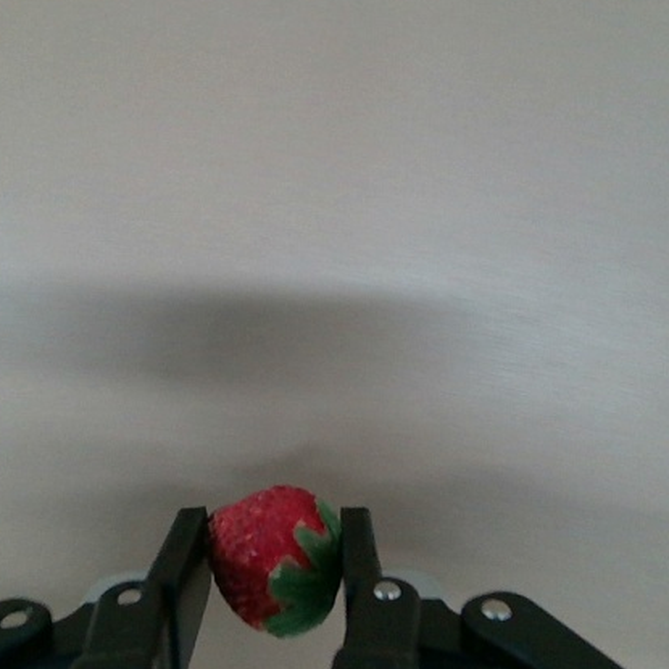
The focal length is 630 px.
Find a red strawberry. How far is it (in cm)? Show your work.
Location: (276, 569)
Edges: (275, 486), (275, 635)
Span in pixels = 635 − 486 = 149 px
True span ≈ 3.2 cm
Depth = focal length × true span ÷ span in pixels = 630 × 3.2 ÷ 149 = 13.5 cm
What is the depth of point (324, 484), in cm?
21.5
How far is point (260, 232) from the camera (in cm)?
22.1
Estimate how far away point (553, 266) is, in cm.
21.1
